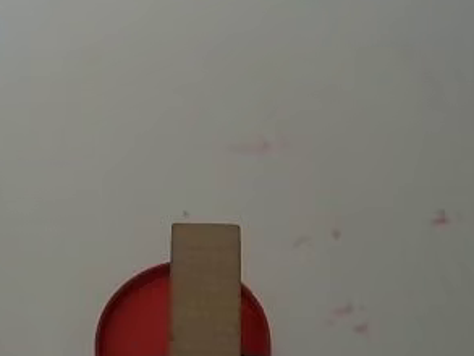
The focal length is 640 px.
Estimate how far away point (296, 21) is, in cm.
31.0
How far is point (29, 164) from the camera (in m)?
0.279
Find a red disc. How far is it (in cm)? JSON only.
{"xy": [118, 348], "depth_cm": 23.1}
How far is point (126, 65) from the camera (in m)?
0.301
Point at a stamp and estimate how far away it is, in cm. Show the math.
Position in the image: (203, 314)
Opposite edges: (169, 318), (241, 318)
Size in the image = 241 - 169 = 72 px
Physical size ≈ 1.9 cm
Distance = focal length * physical size / size in the image = 640 * 1.9 / 72 = 16.9 cm
